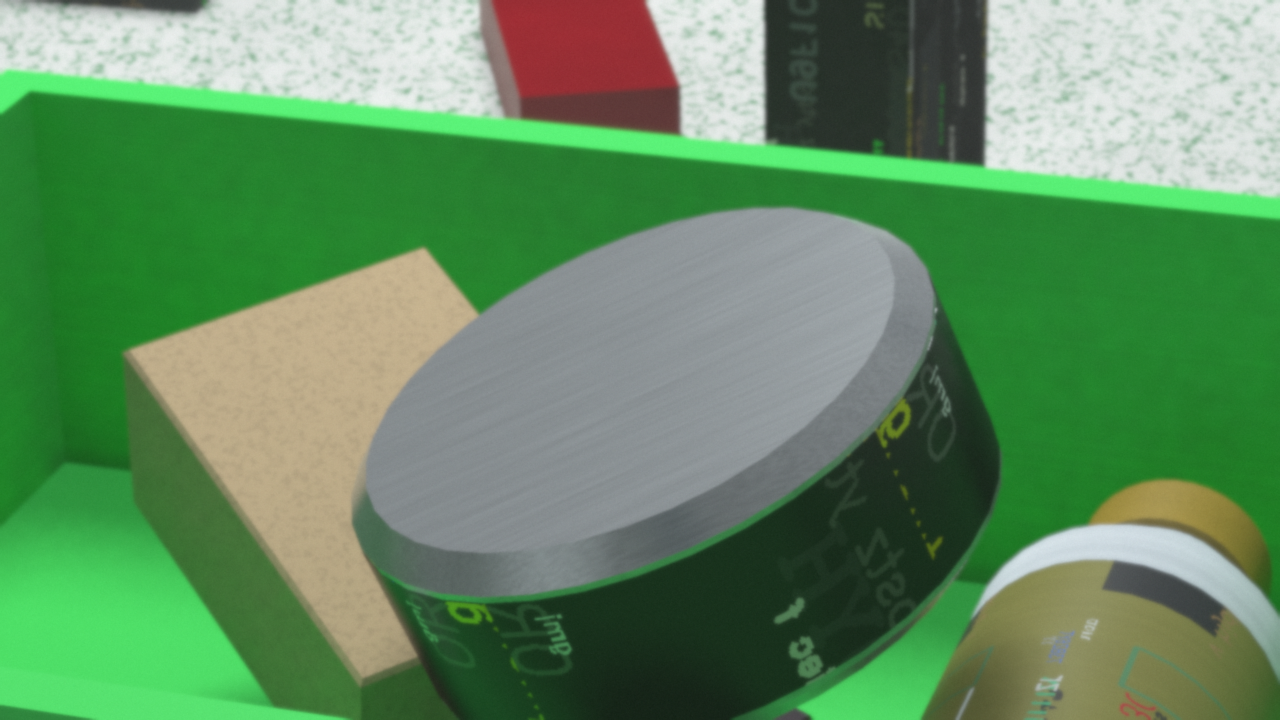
(1) How far does the can at column 681, row 475 sit from the block at column 581, row 64 (centimeters)?
Solution: 34.7
(2) Can you see whether pixel column 509, row 449 or the block at column 581, row 64 is farther from the camera?
Solution: block at column 581, row 64
(3) Which is further into the scene, pixel column 196, row 166 or the can at column 681, row 475?
Solution: pixel column 196, row 166
(4) Between pixel column 196, row 166 and pixel column 440, row 265, how far is it (centimeters)?
Solution: 4.6
(5) In terms of depth, which comes first from the camera: pixel column 944, row 323 or pixel column 440, row 265?
Solution: pixel column 944, row 323
(6) Please tell me the depth of pixel column 282, row 589 as seen from the camera. Measure in centimeters.
Solution: 56.2
(7) Work out how far pixel column 787, row 213 is from the camera's viewpoint. Measure in centimeters.
Solution: 54.2
(8) At what distance from the camera does pixel column 332, row 275 appear (centimeters)?
Solution: 66.6
